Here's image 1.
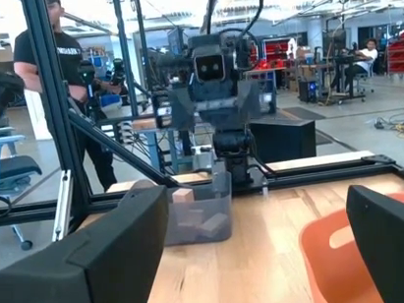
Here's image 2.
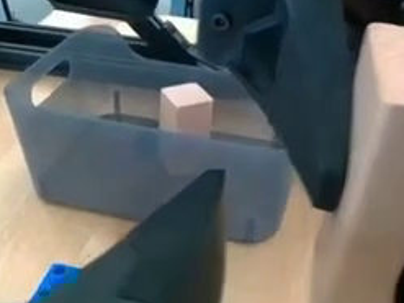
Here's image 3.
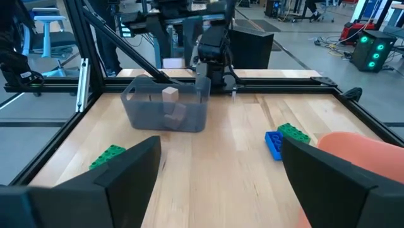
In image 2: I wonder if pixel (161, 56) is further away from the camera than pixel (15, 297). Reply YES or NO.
YES
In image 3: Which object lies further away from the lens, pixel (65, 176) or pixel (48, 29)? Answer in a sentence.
Measured from the camera, the farther of pixel (65, 176) and pixel (48, 29) is pixel (48, 29).
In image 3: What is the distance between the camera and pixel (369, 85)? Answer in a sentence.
Looking through the camera, pixel (369, 85) is about 2.44 metres away.
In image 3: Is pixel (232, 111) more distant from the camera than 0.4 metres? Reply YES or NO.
YES
